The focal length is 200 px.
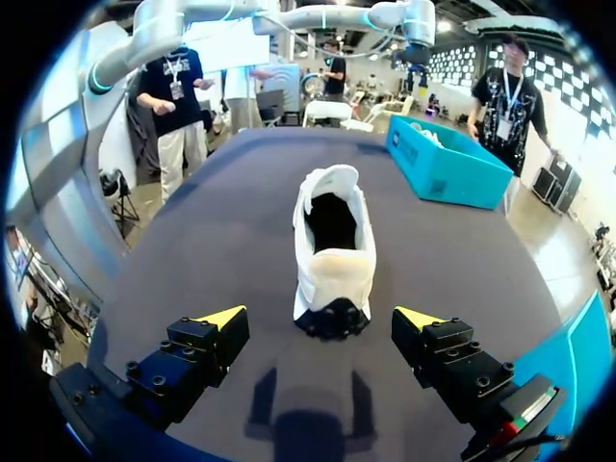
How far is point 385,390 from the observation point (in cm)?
17.1

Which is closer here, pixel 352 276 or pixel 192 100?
pixel 352 276

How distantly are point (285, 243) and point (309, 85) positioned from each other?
10.998 feet

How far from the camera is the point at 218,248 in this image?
309 millimetres

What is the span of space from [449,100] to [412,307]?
6.76 m

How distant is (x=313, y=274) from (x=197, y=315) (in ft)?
0.60

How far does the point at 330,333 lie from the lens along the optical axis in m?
0.22

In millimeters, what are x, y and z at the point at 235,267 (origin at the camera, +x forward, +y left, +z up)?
(286, 131, -46)

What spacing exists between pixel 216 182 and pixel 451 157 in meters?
0.58

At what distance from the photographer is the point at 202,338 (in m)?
0.07

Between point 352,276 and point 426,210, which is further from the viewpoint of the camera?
point 426,210

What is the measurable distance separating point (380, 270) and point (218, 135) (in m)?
4.32

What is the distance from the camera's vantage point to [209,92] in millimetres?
2811

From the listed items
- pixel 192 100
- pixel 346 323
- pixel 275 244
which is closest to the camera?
pixel 346 323

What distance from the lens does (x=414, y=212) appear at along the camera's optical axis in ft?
1.33

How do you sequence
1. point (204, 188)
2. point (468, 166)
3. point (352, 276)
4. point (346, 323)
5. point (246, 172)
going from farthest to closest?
point (246, 172) → point (204, 188) → point (468, 166) → point (346, 323) → point (352, 276)

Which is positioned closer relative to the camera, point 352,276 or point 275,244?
point 352,276

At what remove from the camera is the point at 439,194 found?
1.412 feet

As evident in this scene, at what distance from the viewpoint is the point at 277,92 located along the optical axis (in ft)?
7.87

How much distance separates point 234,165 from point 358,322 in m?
0.55

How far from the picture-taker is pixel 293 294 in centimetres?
26.1

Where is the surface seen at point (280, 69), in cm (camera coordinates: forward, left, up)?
(226.3, 62.7, 254.6)

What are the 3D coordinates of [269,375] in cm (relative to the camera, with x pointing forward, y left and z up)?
(18.1, 5.8, -15.4)
